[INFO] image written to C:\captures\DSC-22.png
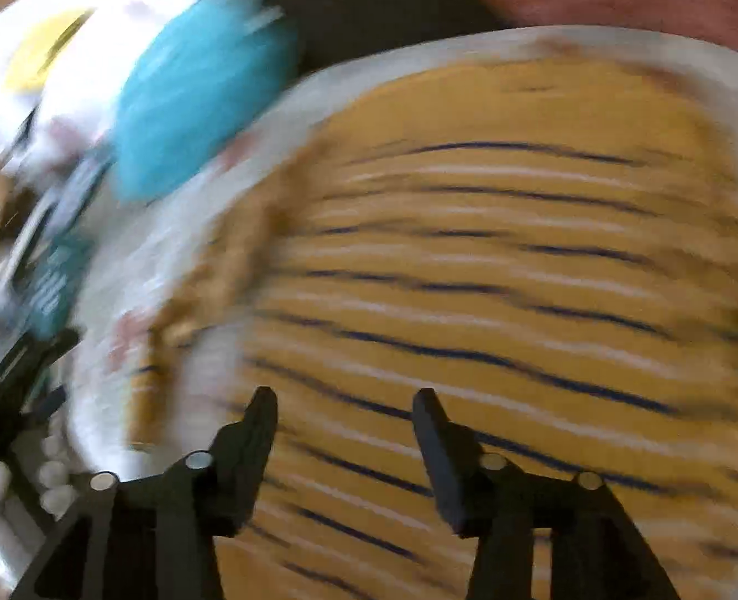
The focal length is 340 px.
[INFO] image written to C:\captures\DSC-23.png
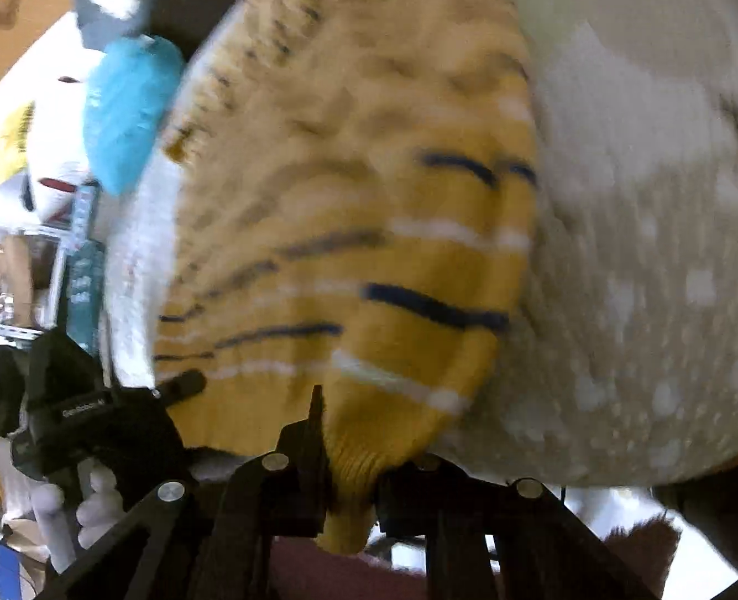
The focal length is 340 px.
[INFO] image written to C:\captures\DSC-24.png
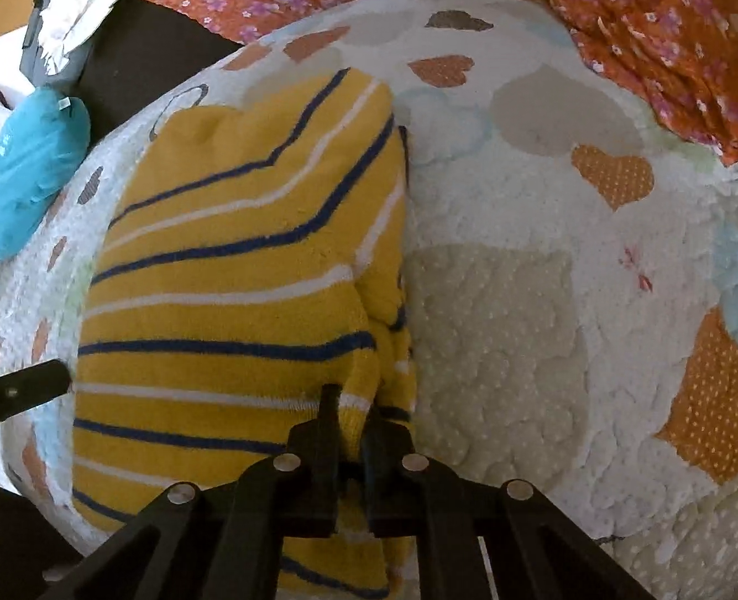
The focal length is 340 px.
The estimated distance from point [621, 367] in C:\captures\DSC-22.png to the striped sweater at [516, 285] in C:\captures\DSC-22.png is 80 millimetres.
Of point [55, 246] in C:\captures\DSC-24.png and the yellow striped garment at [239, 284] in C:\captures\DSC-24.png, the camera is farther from point [55, 246] in C:\captures\DSC-24.png.
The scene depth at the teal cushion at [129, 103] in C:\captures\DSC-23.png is 471 millimetres.
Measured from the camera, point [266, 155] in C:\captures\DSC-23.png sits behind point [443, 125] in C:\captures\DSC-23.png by 105 millimetres.
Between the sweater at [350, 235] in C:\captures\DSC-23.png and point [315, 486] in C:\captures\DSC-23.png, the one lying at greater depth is the sweater at [350, 235] in C:\captures\DSC-23.png.
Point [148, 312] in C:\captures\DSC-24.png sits 134 millimetres from the camera.
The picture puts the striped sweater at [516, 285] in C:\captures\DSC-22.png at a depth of 189 millimetres.
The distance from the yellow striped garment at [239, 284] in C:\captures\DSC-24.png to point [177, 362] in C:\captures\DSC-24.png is 43 millimetres.
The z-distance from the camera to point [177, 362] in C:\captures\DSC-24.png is 124 millimetres.
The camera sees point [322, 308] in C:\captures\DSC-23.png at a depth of 174 millimetres.
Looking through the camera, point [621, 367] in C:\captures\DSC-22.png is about 141 millimetres away.
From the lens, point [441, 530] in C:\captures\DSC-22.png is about 160 millimetres away.
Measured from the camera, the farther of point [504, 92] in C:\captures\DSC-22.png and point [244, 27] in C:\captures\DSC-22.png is point [244, 27] in C:\captures\DSC-22.png.
